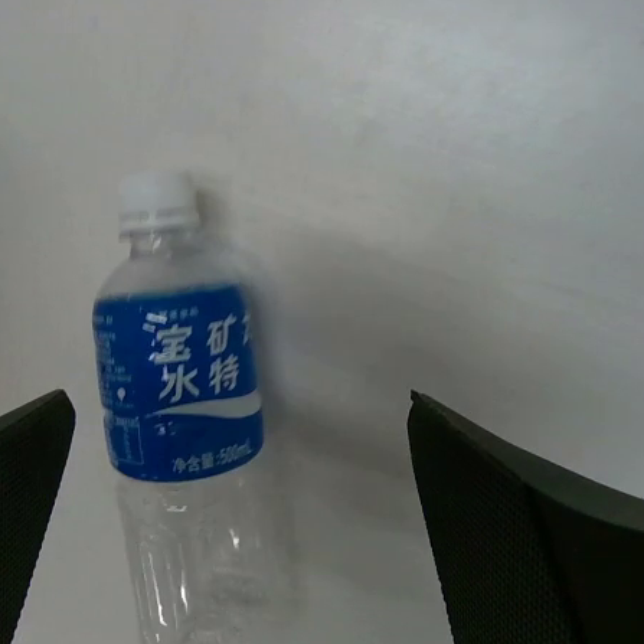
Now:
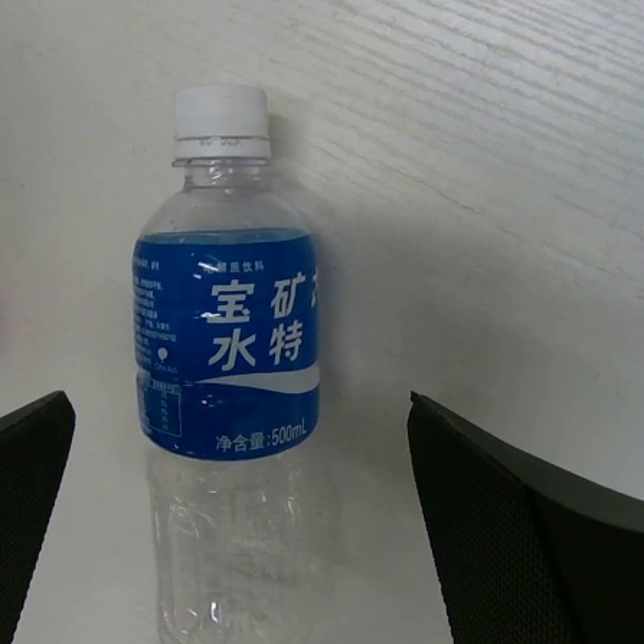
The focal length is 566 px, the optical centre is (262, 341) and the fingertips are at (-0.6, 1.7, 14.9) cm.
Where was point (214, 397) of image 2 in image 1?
[167, 424]
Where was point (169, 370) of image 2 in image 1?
[128, 407]
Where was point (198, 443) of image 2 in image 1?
[157, 467]
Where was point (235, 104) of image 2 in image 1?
[167, 184]
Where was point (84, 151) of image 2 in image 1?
[50, 237]
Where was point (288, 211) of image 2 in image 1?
[220, 266]
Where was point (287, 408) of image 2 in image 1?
[231, 430]
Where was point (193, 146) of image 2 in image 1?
[134, 221]
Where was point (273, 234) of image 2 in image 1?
[205, 285]
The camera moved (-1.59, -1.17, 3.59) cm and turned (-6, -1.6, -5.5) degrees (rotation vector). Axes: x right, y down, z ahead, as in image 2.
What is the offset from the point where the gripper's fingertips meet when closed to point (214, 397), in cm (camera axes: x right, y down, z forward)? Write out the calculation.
Same point in image 1: (167, 424)
Lens distortion: small
Corrected for the turn = (167, 424) rotated by (6, 1.6, 5.5) degrees = (179, 355)
Parallax in y = 355 - 397 = -42 px
Pixels from centre = 355 - 341 = 14 px
Depth = (focal length · move down - pixels from centre · move ahead) / parallax = (566 · (-1.17) - 14 · 3.59) / (-42) = (-662.22 - 50.26) / (-42) = -712.48 / (-42) = 17.0 cm
Right of the camera = (x - centre x) · depth / focal length = (214 - 262) · 17.0 / 566 = -1.4 cm
Down from the camera = (y - centre y) · depth / focal length = (397 - 341) · 17.0 / 566 = 1.7 cm
Offset = (right, down, depth) - fingertips = (-1.4, 1.7, 17.0) - (-0.6, 1.7, 14.9) = (-0.8, 0.0, 2.1) cm
Between the fingers? maybe
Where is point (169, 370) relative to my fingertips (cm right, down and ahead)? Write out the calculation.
Same point in image 1: (128, 407)
Lens distortion: small
Corrected for the turn = (128, 407) rotated by (6, 1.6, 5.5) degrees = (142, 335)
Parallax in y = 335 - 370 = -35 px
Pixels from centre = 335 - 341 = -6 px
Depth = (focal length · move down - pixels from centre · move ahead) / parallax = (566 · (-1.17) - (-6) · 3.59) / (-35) = (-662.22 - (-21.54)) / (-35) = -640.68 / (-35) = 18.3 cm
Right of the camera = (x - centre x) · depth / focal length = (169 - 262) · 18.3 / 566 = -3.0 cm
Down from the camera = (y - centre y) · depth / focal length = (370 - 341) · 18.3 / 566 = 0.9 cm
Offset = (right, down, depth) - fingertips = (-3.0, 0.9, 18.3) - (-0.6, 1.7, 14.9) = (-2.4, -0.8, 3.4) cm
Between the fingers? no
